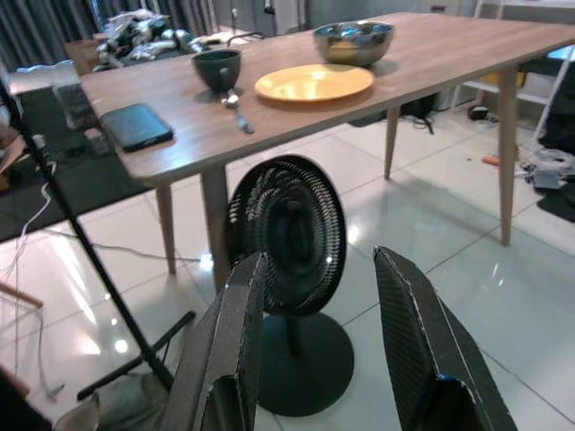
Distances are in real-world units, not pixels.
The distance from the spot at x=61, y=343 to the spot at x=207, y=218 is 72.4 centimeters.
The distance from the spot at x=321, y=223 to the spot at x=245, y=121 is 26.6 centimeters.
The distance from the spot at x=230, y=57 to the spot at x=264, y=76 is 7.1 centimeters.
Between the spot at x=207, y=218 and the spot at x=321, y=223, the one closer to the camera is the spot at x=207, y=218.
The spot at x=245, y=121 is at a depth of 52.6 centimeters.
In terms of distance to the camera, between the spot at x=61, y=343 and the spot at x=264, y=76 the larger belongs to the spot at x=61, y=343.
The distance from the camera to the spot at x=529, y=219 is 130.1 centimeters.
